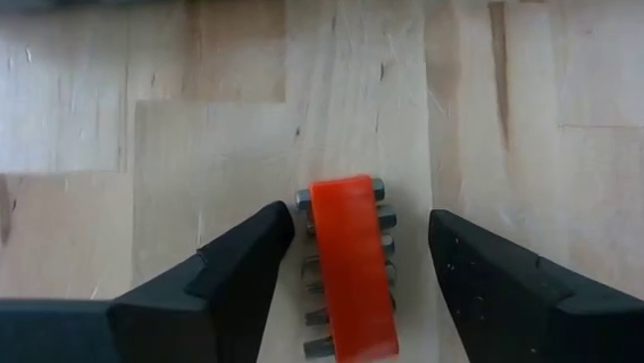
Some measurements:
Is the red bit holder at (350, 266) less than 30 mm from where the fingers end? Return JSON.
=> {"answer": true}
